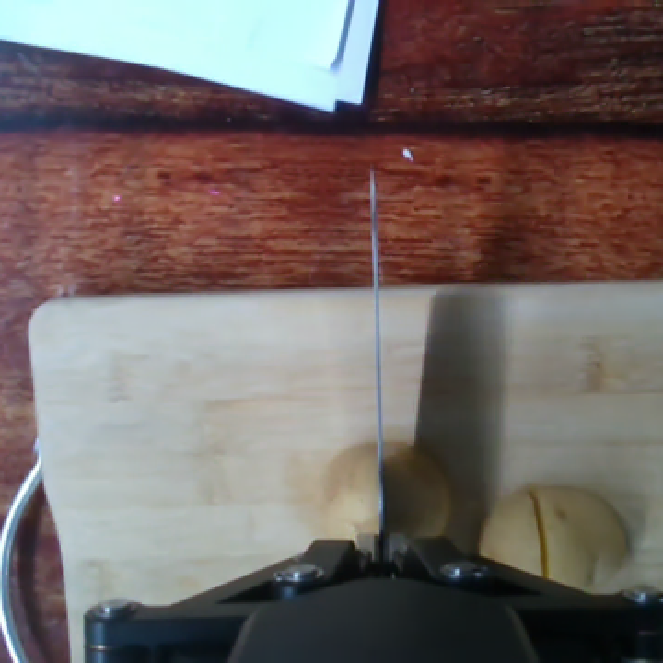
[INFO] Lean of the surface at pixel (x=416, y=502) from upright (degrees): 40
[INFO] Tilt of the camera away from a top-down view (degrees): 10
